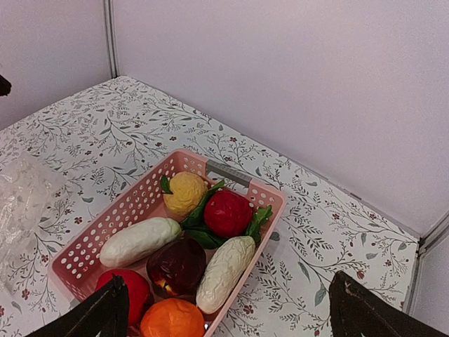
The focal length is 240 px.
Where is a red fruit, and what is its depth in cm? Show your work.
Location: (228, 212)
Edges: (207, 204), (248, 224)
Apparent span = sqrt((248 - 207)**2 + (224 - 204)**2) = 46 px
Real span ~ 6.8 cm
Distance from the camera = focal length * real span / apparent span = 240 * 6.8 / 46 = 35.5 cm
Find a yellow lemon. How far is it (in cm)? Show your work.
Location: (187, 187)
Edges: (168, 208), (199, 177)
Apparent span = sqrt((199 - 168)**2 + (208 - 177)**2) = 44 px
Real span ~ 7.0 cm
Distance from the camera = focal length * real span / apparent span = 240 * 7.0 / 44 = 38.2 cm
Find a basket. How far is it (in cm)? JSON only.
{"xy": [75, 269], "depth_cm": 26.7}
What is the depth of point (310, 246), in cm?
37.5
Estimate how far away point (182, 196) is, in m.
0.355
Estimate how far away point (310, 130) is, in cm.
49.5
